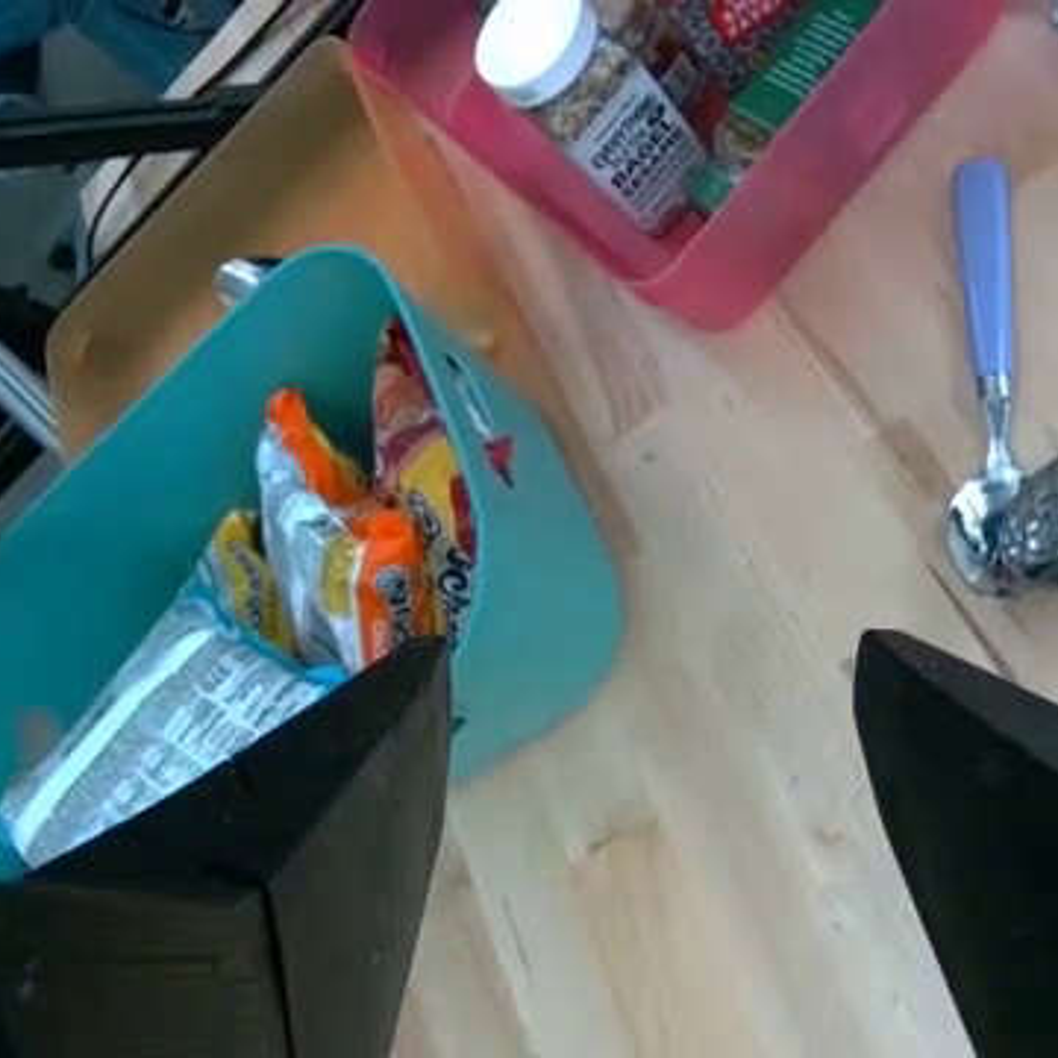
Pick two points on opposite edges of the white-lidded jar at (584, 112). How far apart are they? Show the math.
True size ≈ 4.0 cm
Endpoints: (557, 142), (635, 58)
Size in the image = √((635 - 557)² + (142 - 58)²) = 115 px
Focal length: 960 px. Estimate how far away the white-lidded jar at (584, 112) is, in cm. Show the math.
Distance from the camera = focal length · true size / size in the image = 960 · 4.0 / 115 = 33.4 cm
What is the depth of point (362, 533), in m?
0.341
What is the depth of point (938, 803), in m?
0.092
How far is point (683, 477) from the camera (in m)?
0.387
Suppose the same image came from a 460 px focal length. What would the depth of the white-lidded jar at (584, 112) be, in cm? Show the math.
Distance from the camera = focal length · true size / size in the image = 460 · 4.0 / 115 = 16.0 cm
